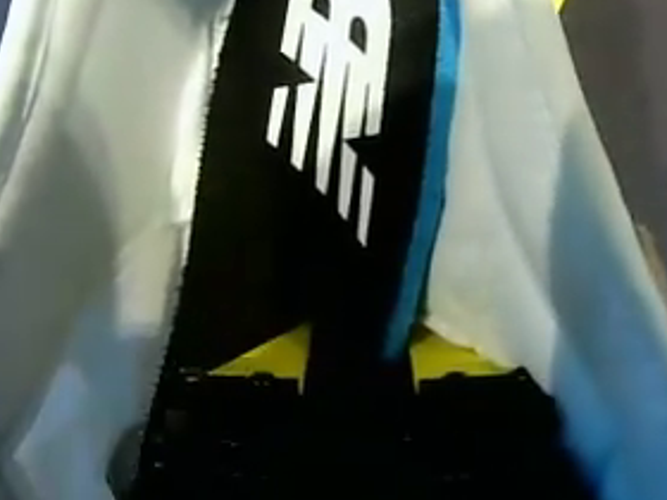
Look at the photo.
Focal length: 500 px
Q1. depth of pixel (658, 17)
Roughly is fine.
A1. roughly 5 in

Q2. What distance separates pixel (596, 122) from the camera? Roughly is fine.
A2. roughly 5 in

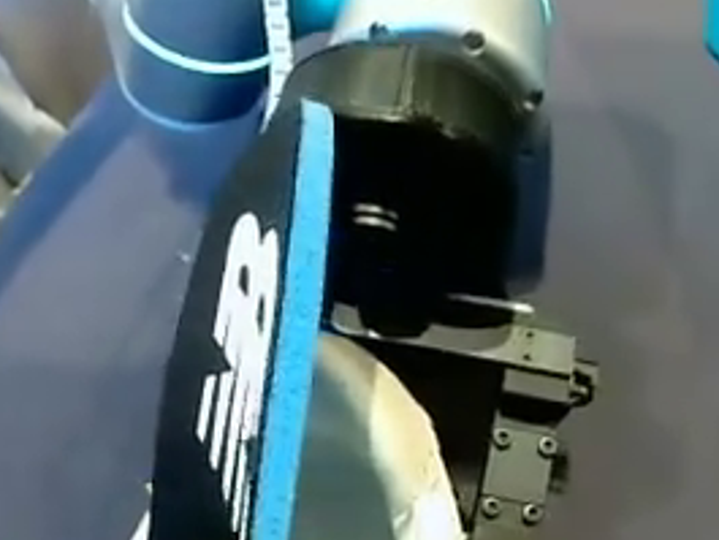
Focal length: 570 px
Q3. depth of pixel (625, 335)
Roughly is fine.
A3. roughly 10 in

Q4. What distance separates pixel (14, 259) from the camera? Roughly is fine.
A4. roughly 15 in

